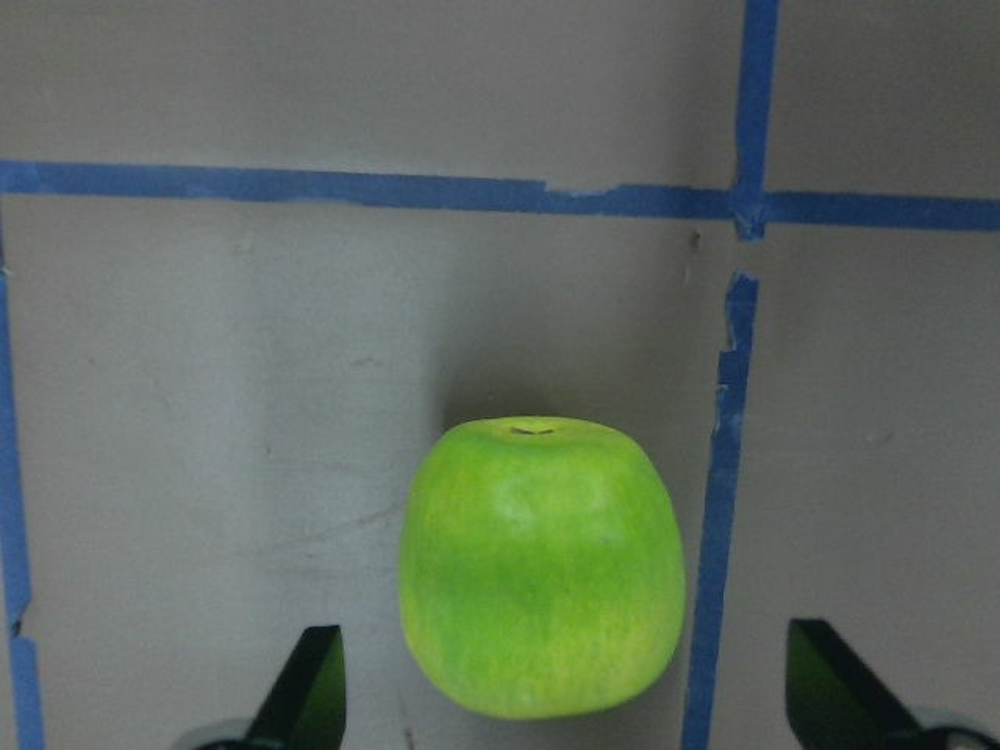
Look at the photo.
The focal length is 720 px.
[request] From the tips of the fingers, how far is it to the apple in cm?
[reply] 1.9
